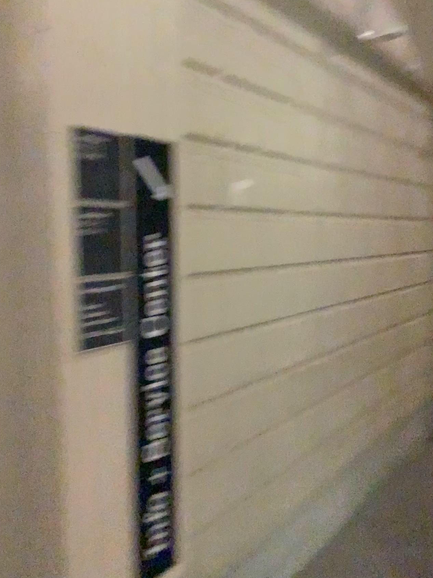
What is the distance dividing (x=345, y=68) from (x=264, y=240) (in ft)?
4.41

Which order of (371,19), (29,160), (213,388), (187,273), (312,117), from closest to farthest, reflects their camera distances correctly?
(29,160) < (187,273) < (213,388) < (312,117) < (371,19)

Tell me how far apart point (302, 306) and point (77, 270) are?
66.0 inches

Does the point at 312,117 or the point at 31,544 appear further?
the point at 312,117

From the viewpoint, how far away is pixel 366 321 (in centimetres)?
373

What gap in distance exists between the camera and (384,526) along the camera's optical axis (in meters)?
3.59

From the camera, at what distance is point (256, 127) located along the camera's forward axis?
8.33ft

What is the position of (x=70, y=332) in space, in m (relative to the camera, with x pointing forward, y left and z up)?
(1.54, 0.42, -0.12)

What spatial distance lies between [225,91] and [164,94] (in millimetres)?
601

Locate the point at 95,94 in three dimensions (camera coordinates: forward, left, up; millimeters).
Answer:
(1569, 352, 566)

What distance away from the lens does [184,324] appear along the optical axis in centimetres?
217

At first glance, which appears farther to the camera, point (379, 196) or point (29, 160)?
point (379, 196)

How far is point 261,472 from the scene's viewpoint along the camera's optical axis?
9.04 ft

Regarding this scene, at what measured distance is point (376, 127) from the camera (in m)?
3.65

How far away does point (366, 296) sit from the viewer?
3.70m

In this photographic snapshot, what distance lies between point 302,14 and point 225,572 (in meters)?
2.75

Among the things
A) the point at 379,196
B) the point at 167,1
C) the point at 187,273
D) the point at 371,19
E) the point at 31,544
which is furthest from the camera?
the point at 379,196

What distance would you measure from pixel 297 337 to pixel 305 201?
73 centimetres

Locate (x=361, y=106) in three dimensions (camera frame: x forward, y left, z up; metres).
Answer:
(3.45, -0.92, 1.15)

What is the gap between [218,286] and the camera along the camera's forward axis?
2.35m

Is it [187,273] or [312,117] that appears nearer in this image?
[187,273]

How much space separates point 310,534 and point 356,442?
30.6 inches

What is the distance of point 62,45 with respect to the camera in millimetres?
1471
